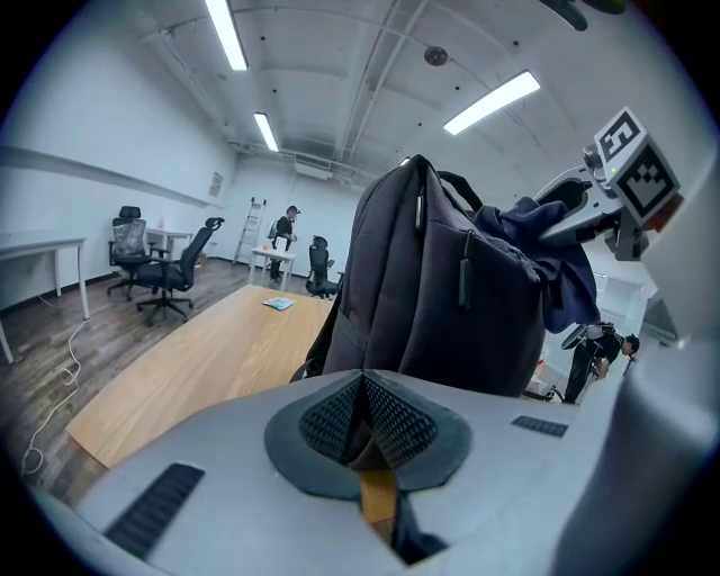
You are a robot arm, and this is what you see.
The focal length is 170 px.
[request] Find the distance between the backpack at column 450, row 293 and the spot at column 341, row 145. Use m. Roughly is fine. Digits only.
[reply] 4.4
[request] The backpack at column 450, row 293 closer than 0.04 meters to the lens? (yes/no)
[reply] no
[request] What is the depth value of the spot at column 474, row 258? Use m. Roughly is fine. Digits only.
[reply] 0.1
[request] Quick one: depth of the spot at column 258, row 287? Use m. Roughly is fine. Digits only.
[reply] 0.7
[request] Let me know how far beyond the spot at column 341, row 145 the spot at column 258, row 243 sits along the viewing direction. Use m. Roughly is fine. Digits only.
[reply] 0.9
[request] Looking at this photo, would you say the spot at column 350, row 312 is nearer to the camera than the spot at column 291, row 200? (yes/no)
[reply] yes
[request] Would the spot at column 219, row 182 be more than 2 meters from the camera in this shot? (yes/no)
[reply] yes
